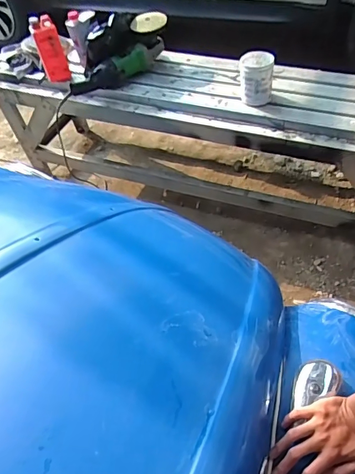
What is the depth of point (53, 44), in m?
1.534
